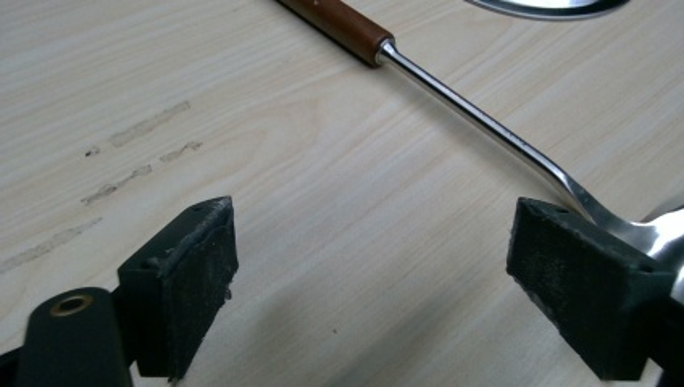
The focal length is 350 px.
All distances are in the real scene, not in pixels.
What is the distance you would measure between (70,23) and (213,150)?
13.6cm

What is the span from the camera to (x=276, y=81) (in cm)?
17.8

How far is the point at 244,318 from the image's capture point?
121 mm

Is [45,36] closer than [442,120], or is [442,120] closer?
[442,120]

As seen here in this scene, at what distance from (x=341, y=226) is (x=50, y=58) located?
0.18 meters

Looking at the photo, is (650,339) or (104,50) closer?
(650,339)

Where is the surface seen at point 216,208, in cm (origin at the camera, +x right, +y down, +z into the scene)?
(-3.0, 0.4, 8.5)

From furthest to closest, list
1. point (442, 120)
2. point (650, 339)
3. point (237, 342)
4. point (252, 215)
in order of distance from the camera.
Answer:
1. point (442, 120)
2. point (252, 215)
3. point (237, 342)
4. point (650, 339)

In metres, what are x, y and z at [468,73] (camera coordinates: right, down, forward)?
(0.067, -0.064, 0.184)

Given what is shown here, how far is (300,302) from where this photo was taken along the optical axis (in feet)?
0.41

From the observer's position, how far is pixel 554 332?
12.0cm

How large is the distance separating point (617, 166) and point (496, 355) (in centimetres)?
10.6

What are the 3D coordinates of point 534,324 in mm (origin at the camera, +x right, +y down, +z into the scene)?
(67, 46, 121)

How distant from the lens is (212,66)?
0.601ft

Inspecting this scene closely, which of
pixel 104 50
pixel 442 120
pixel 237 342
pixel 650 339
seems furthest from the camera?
pixel 104 50

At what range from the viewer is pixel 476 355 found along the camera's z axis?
0.12 m

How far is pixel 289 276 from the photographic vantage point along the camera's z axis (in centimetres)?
12.8

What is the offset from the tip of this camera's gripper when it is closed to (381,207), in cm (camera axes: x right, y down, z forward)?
(0.6, -0.2, 3.0)

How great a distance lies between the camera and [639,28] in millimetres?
207

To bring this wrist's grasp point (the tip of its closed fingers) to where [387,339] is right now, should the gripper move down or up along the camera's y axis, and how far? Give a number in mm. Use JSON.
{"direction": "down", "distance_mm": 42}

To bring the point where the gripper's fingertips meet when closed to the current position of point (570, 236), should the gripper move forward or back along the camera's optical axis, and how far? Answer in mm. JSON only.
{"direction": "back", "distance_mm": 40}

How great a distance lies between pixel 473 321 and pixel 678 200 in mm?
109

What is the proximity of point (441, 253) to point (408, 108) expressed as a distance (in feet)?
0.24

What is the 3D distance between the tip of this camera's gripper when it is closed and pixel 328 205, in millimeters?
33

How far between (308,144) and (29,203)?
0.382 ft

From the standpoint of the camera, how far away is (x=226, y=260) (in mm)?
88
